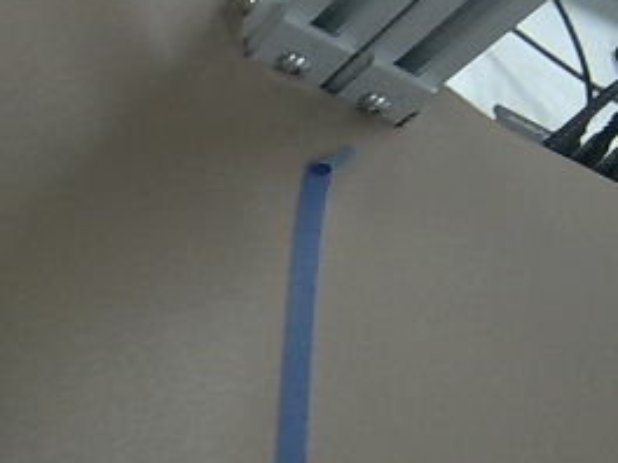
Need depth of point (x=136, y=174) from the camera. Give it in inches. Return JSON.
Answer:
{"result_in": 12.1}
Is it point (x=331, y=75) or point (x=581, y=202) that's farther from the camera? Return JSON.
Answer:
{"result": "point (x=581, y=202)"}
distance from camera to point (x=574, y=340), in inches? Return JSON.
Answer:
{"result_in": 15.3}
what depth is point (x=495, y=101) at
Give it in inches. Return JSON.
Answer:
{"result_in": 23.4}
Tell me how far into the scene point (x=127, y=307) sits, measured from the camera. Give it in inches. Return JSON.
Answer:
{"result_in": 11.3}
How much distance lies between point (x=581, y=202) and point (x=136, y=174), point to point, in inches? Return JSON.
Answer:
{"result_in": 7.6}
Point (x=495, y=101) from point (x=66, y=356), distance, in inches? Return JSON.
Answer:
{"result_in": 14.8}
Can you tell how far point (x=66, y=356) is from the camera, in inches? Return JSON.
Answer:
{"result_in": 10.6}
